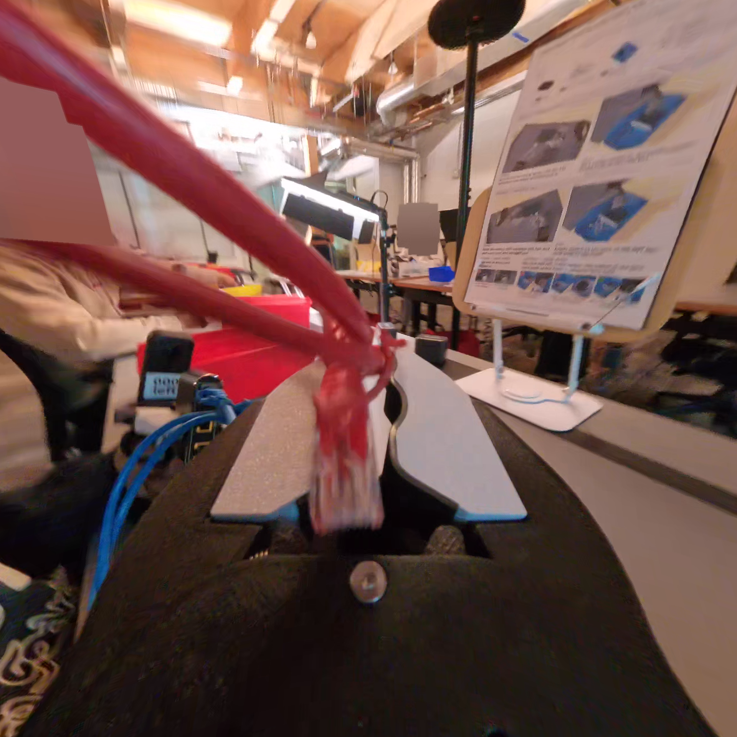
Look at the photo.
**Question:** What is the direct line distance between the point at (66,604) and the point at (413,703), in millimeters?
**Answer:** 381 mm

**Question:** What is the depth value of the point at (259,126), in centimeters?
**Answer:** 431 cm

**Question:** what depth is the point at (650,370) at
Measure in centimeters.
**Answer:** 238 cm

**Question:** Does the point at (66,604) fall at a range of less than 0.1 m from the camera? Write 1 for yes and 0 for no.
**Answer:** 0

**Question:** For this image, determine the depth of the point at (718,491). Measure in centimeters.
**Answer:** 36 cm

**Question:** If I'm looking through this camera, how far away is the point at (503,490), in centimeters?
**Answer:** 7 cm

